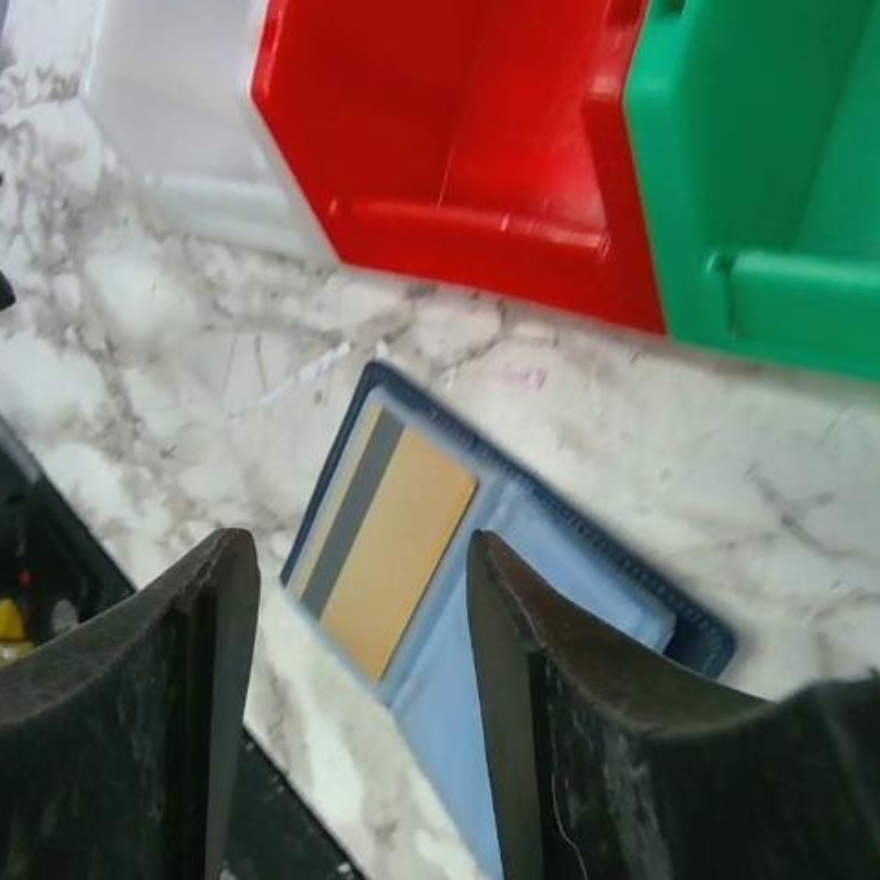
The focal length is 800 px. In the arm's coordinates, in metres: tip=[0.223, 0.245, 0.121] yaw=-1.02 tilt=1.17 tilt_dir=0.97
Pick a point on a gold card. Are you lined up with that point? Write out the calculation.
Gold card: pixel (398, 550)
Where the gripper would land if it went straight down: (620, 543)
Offset right in the image: about -0.080 m
Offset up in the image: about -0.002 m
Image right, in the arm's axes = (cos(yaw), sin(yaw)) = (cos(-1.02), sin(-1.02)) = (0.523, -0.852)
Image up, in the arm's axes = (-sin(yaw), cos(yaw)) = (0.852, 0.523)
Move = offset right * image right + offset up * image up = -0.080 * (0.523, -0.852) + (-0.002) * (0.852, 0.523) = (-0.044, 0.067) m
Target = tip + move = (0.223, 0.245) + (-0.044, 0.067) = (0.179, 0.312) m
Distance to move = sqrt((-0.044)^2 + 0.067^2) = 0.080 m
Lined up (within 0.02 m)? 0.080 >= 0.02, so no
